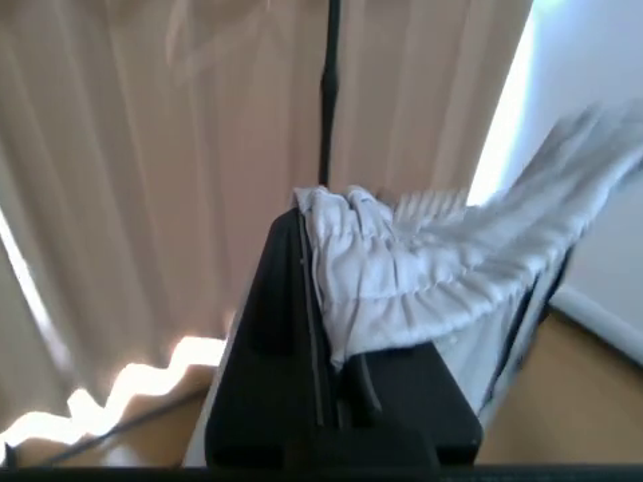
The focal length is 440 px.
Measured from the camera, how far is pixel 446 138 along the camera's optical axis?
1383 millimetres

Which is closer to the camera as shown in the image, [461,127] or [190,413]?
[190,413]

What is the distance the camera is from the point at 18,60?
66.9cm

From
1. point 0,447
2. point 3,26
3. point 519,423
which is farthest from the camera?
point 519,423

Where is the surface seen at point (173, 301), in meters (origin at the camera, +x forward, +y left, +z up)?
(1.112, 0.384, -0.157)

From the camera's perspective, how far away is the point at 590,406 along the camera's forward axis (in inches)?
48.56

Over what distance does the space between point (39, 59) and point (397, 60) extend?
2.582 feet

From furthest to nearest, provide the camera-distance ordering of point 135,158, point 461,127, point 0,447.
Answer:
point 461,127, point 0,447, point 135,158

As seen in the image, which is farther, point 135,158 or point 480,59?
point 480,59

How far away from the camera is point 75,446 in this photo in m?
1.02

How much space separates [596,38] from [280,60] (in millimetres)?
882

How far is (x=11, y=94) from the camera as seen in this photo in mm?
689

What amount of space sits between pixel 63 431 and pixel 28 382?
0.572 feet

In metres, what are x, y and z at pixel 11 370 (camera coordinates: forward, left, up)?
(0.941, 0.707, -0.295)

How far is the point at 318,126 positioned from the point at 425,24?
36.2 centimetres

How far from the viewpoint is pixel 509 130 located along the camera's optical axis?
149.1cm

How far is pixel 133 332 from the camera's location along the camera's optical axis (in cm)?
108.0

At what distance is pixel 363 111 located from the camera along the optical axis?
1128 mm

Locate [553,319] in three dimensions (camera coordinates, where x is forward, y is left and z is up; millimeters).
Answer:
(1508, -755, -256)

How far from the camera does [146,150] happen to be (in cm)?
86.7

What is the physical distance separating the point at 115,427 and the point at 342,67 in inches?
41.03

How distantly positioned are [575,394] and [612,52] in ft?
3.00
